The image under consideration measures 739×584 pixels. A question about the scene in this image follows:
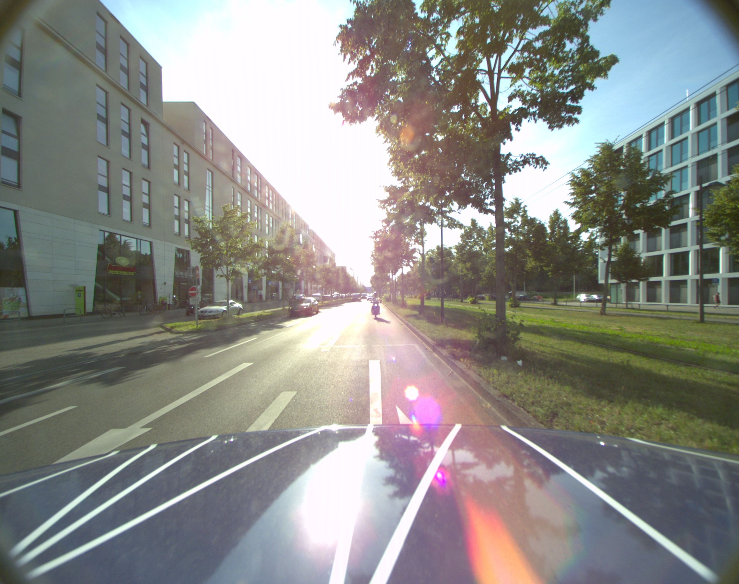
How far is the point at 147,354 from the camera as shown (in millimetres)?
8254

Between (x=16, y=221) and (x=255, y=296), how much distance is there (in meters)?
32.9

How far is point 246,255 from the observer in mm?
15221

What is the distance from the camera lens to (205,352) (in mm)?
8176

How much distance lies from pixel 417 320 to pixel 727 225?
878 inches

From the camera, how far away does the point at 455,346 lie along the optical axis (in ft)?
23.8

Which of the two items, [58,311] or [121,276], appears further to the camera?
[121,276]

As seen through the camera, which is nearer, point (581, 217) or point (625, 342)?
point (625, 342)

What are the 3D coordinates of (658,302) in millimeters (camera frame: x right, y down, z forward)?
(38081, 962, 34402)

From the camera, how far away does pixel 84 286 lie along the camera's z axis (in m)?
19.7

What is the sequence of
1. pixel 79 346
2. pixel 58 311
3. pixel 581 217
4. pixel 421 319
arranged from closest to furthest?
1. pixel 79 346
2. pixel 421 319
3. pixel 581 217
4. pixel 58 311

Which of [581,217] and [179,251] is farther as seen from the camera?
[179,251]

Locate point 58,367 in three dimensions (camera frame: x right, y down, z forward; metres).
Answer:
(-8.14, 1.88, 6.77)

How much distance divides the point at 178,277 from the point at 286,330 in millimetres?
24245

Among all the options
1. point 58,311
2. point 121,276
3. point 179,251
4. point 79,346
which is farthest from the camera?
point 179,251

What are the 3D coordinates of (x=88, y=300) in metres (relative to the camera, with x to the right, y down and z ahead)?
(-21.76, 0.42, 20.00)

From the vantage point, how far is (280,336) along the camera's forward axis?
36.0 feet

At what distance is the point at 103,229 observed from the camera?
21.1 metres

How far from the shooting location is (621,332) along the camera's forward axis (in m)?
10.1

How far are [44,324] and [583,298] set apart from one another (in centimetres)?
7693

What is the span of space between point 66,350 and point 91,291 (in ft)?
52.5

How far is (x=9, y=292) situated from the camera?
15736mm

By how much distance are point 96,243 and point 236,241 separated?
567 inches
